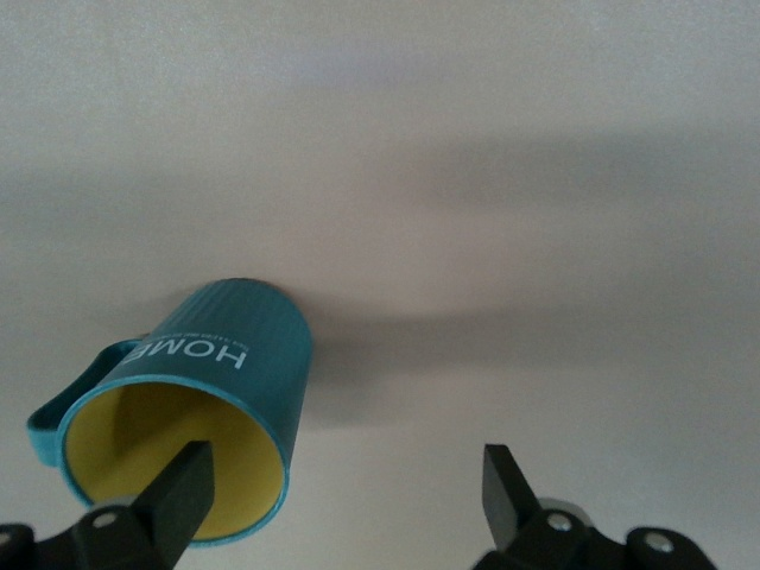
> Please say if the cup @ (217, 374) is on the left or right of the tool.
left
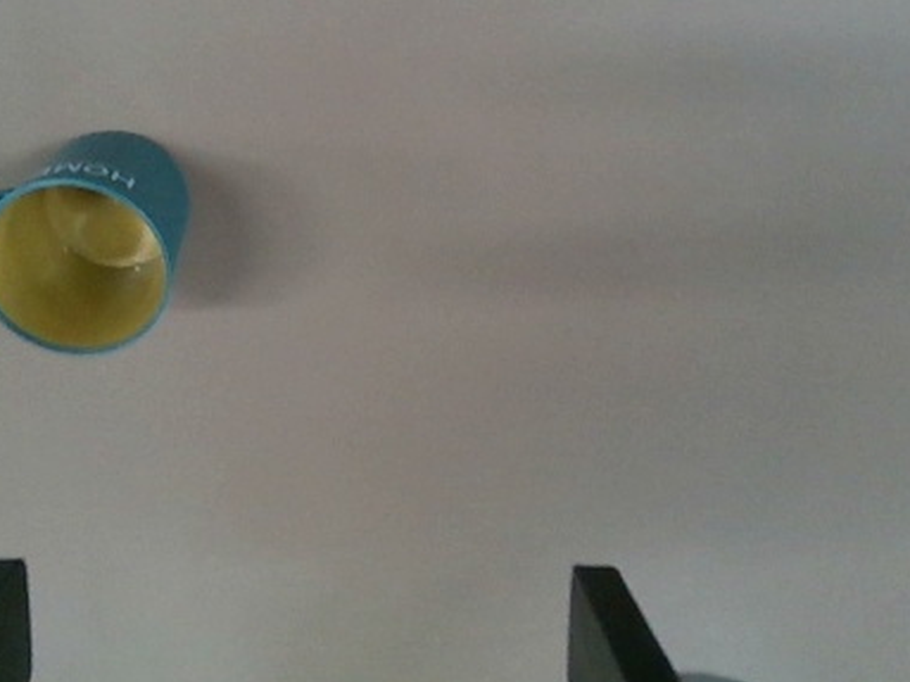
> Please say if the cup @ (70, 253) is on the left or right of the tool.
left
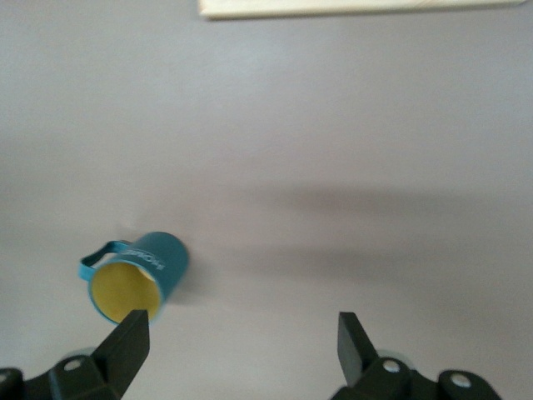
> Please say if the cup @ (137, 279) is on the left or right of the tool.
left
